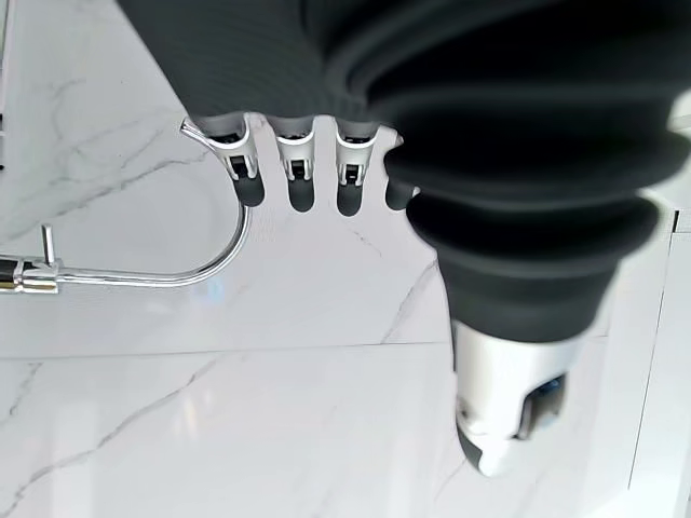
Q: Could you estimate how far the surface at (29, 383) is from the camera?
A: 47.1cm
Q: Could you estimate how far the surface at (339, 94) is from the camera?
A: 7.3cm
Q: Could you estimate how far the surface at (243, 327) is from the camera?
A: 61.7cm
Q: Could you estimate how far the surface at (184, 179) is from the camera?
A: 55.1cm
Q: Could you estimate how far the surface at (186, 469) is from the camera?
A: 59.3cm
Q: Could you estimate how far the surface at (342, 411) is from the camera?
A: 73.2cm
